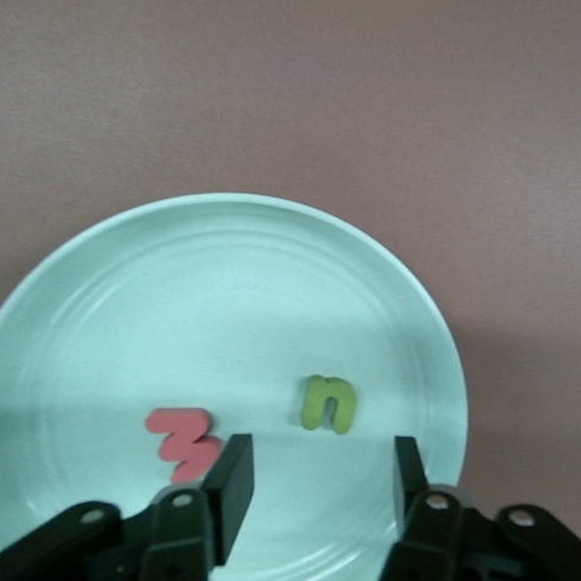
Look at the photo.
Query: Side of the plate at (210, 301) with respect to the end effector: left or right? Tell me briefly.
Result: Left!
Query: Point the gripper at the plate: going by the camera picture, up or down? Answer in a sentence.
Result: Nudge it up.
